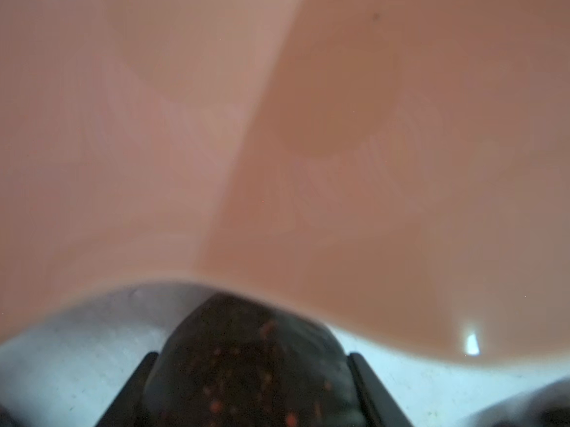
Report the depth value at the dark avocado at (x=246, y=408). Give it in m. 0.061
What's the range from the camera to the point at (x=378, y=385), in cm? 8.6
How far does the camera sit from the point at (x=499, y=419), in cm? 15.6
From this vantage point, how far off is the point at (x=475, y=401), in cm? 14.9
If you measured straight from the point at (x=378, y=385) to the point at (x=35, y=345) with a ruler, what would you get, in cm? 10.4
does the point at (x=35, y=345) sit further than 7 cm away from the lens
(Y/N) Y
